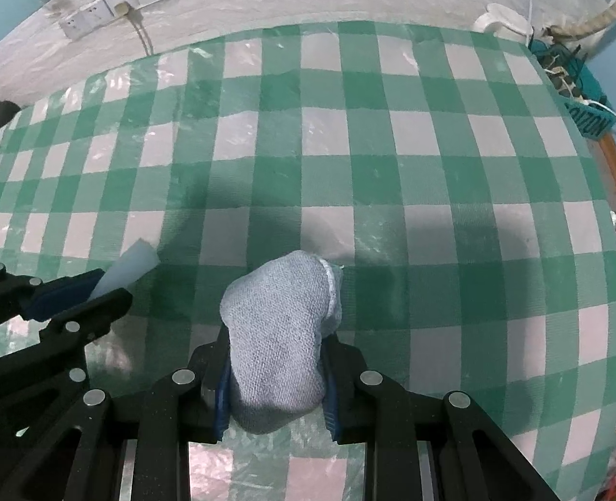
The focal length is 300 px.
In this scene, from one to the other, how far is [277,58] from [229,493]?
0.29m

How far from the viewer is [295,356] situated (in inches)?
3.18

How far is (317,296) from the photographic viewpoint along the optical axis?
8.7 cm

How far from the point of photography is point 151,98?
195 millimetres

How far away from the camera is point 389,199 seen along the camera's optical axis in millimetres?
170

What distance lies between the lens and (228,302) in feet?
0.29

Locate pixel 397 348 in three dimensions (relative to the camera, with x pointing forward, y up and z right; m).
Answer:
(0.147, -0.051, 0.048)

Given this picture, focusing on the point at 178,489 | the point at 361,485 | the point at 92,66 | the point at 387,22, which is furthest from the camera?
the point at 92,66

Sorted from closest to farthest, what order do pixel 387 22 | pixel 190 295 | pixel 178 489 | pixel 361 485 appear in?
pixel 178 489
pixel 361 485
pixel 190 295
pixel 387 22

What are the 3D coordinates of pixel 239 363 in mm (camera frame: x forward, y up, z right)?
(80, -33, -19)

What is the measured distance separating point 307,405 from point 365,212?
0.12 metres

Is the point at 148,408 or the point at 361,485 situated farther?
the point at 361,485

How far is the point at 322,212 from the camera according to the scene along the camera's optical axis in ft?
0.56

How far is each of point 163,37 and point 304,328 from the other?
2.898 ft

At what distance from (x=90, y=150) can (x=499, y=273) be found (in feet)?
1.03

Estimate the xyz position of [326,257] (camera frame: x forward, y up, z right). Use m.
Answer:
(0.165, -0.004, 0.010)

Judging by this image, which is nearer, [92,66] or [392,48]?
[392,48]

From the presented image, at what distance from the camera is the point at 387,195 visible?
171 millimetres

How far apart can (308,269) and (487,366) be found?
125mm

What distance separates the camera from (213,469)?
0.411ft

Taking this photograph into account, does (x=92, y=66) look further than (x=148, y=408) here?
Yes

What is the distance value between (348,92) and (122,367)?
237 mm

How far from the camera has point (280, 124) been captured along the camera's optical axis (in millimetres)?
186
